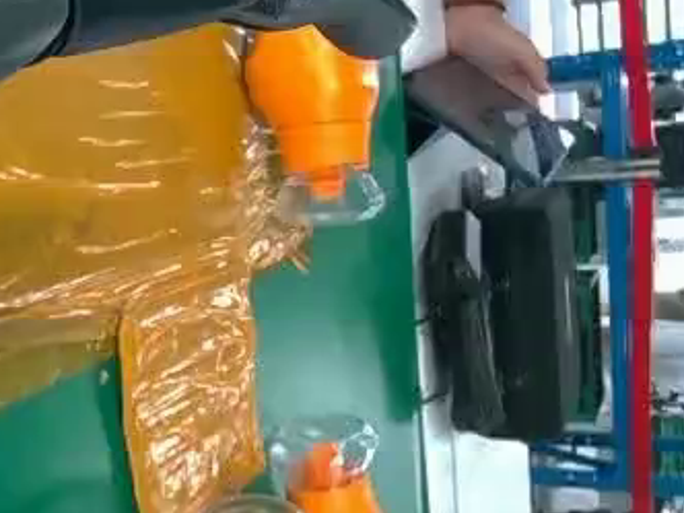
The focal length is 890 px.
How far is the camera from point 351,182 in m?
0.489

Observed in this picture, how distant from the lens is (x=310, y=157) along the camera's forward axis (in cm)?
47.5

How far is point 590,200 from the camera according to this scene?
2.515 metres

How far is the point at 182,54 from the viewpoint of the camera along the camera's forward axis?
0.419 meters

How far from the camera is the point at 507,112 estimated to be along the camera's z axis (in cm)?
81.3

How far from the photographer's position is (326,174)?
0.481m

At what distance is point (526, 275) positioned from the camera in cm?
92.1
